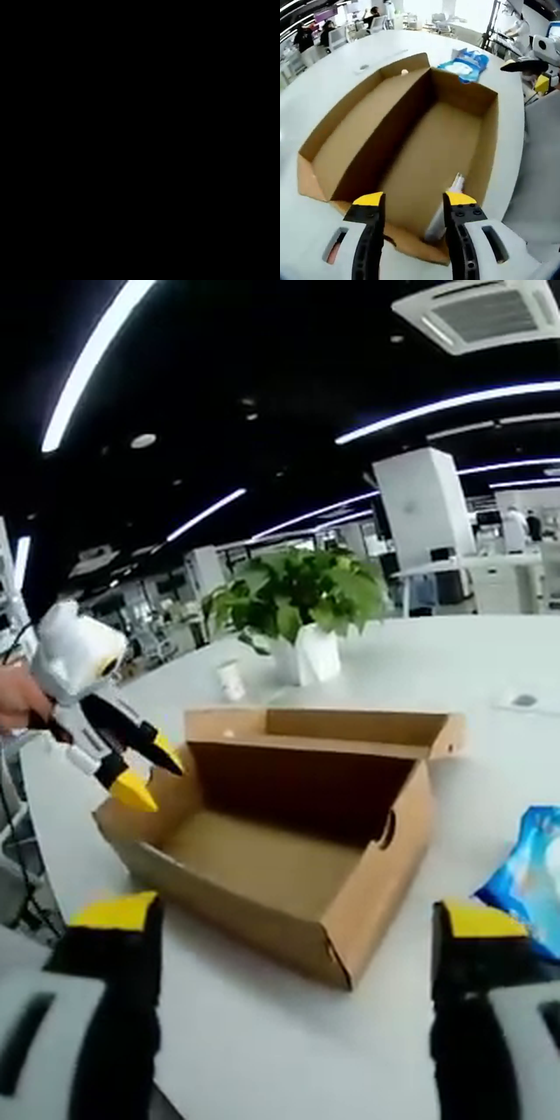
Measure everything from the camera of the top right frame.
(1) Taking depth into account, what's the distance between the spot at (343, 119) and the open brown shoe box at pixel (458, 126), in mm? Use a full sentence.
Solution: As the crow flies, the spot at (343, 119) to the open brown shoe box at pixel (458, 126) is 257 mm.
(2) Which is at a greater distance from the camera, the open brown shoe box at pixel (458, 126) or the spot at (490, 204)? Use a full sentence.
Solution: Checking the open brown shoe box at pixel (458, 126) against the spot at (490, 204), the farther from the camera turns out to be the open brown shoe box at pixel (458, 126).
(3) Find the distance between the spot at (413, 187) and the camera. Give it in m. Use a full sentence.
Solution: From the lens, the spot at (413, 187) is about 0.197 m away.
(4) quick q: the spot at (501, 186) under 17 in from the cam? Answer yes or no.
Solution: yes
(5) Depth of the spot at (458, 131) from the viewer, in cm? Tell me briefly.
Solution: The spot at (458, 131) is at a depth of 25.4 cm.
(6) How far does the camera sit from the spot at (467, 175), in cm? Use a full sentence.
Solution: The distance from the camera to the spot at (467, 175) is 21.0 cm.
